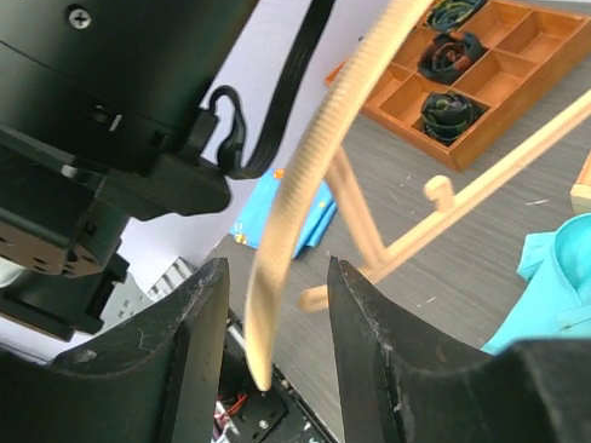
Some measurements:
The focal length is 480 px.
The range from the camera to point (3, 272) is 12 in.
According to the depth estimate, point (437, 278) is 24 in from the camera.
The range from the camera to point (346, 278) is 5 in.
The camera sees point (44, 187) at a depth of 5 in.
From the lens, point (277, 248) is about 6 in away.
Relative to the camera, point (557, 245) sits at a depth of 19 in.
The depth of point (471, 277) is 23 in.
